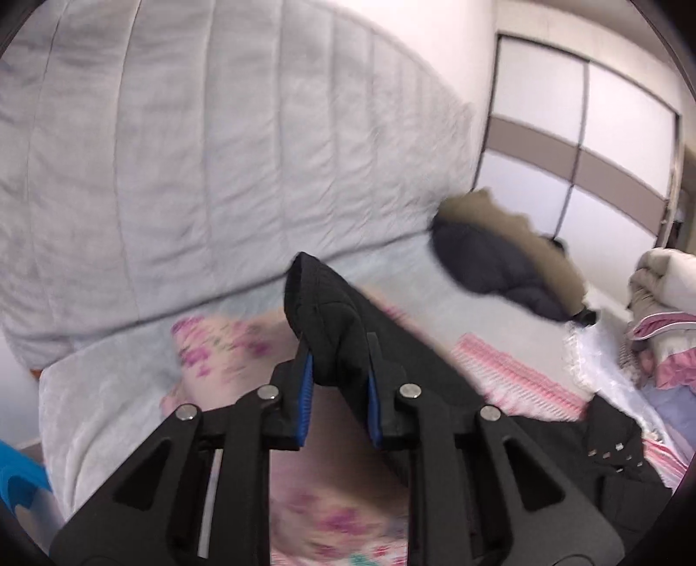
**Is the spot at (x=240, y=226) more distant from the camera than 22 centimeters? (Y/N)**
Y.

**Is the spot at (x=436, y=147) more distant from the camera than 200 centimeters? (Y/N)**
N.

**Is the spot at (x=506, y=176) more distant from the camera than 85 centimeters? (Y/N)**
Y.

**Is the spot at (x=305, y=170) more distant from the camera than 80 centimeters? (Y/N)**
N.

**Is the spot at (x=527, y=128) more distant from the camera than 50 centimeters? (Y/N)**
Y.

**Is the spot at (x=340, y=83) more distant from the camera than 70 centimeters? (Y/N)**
N.

**What's the distance from my viewpoint to the spot at (x=438, y=326)?**
About 54.6 centimeters.

